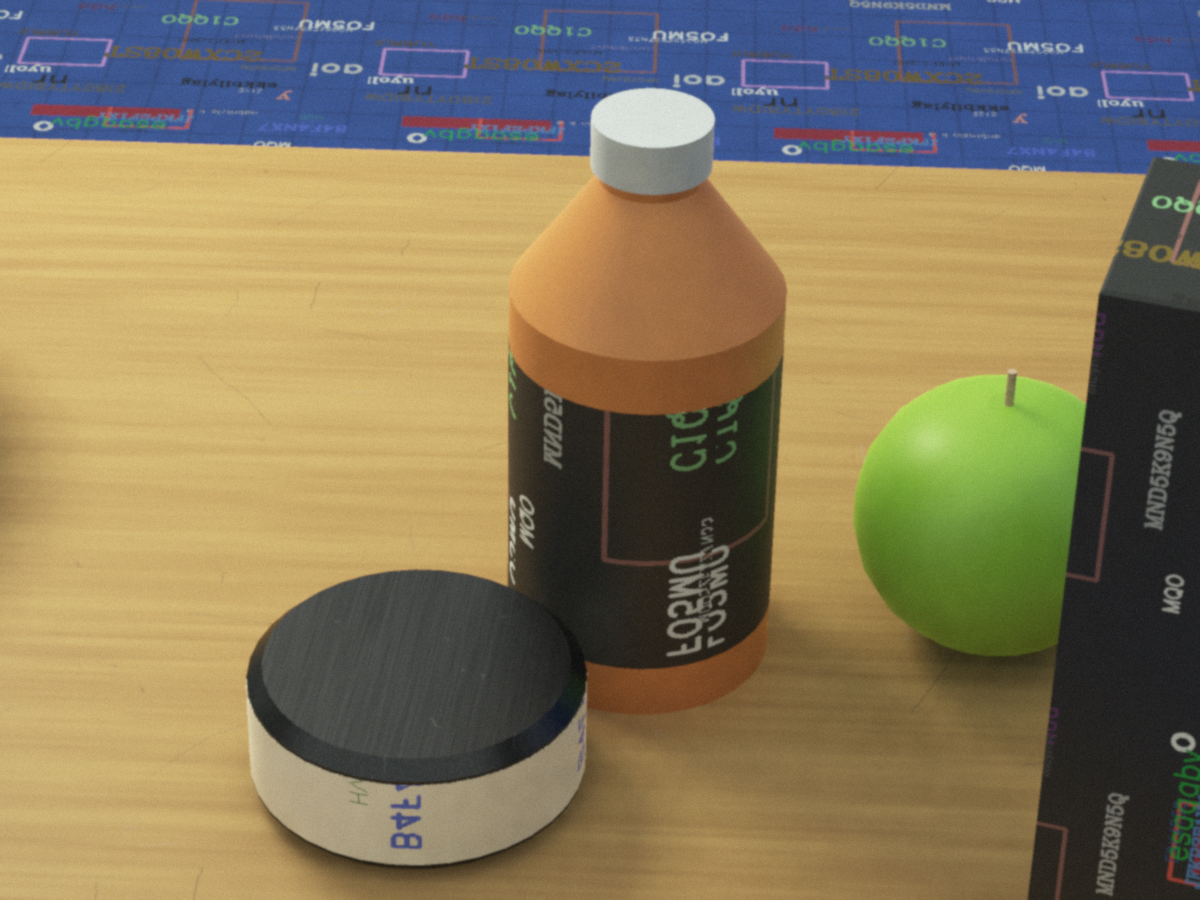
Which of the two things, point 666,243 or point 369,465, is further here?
point 369,465

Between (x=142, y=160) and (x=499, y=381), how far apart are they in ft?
0.59

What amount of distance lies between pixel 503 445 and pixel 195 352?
10.6 cm

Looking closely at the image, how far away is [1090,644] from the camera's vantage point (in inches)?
27.66

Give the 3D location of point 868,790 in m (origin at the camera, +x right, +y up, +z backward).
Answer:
(0.068, -0.086, -0.852)

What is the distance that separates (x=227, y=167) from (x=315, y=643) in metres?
0.31

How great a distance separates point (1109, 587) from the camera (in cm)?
69.3

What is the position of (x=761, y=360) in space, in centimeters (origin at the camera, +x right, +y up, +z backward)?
(4.0, 2.2, -83.1)

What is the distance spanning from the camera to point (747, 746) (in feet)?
2.84

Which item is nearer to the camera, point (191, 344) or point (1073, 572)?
point (1073, 572)

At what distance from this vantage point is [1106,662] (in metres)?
0.70

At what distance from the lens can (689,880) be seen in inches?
32.38

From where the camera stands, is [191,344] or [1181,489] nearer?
[1181,489]

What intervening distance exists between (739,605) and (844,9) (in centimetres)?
246.0

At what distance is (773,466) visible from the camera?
86.1cm

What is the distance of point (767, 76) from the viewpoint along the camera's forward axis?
315.7 cm

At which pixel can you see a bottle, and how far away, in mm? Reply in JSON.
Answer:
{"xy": [647, 415], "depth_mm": 823}

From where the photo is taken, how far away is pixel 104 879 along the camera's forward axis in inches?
32.25
